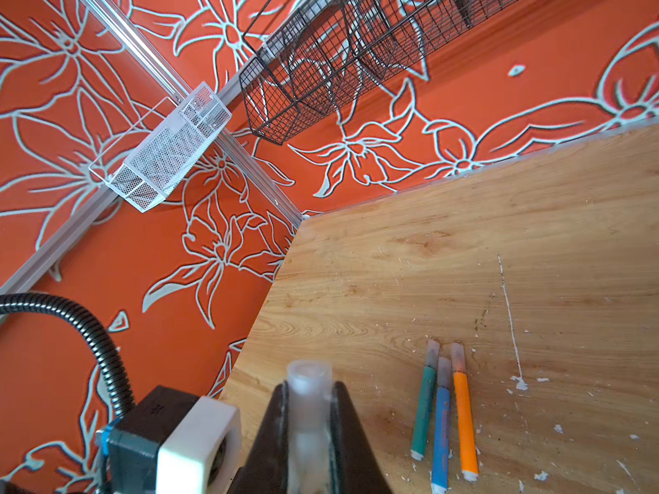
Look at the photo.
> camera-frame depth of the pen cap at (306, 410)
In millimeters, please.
82 mm
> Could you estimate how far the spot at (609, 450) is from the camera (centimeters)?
26.8 cm
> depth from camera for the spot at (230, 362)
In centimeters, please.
70.2 cm
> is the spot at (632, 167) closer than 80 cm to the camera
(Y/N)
Y
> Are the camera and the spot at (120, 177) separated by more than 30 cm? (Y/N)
Y
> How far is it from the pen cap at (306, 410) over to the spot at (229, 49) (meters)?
0.668 m
